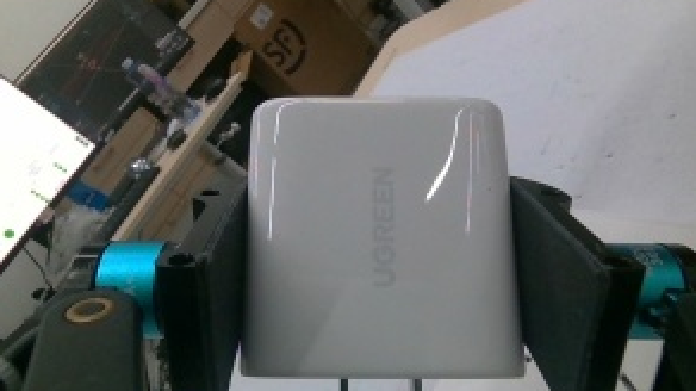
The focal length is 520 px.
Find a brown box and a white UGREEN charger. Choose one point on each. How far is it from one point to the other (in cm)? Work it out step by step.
Brown box: at (313, 48), depth ≈ 261.3 cm
White UGREEN charger: at (382, 294), depth ≈ 8.0 cm
Offset in the image plane ≈ 84.2 cm
Depth offset = 261.3 − 8.0 = 253.3 cm
Total distance = √(offset in the image plane² + depth offset²) = √(84.2² + 253.3²) = 266.9 cm
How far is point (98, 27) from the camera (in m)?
1.674
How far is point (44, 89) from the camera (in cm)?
159.9
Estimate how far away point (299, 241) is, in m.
0.080
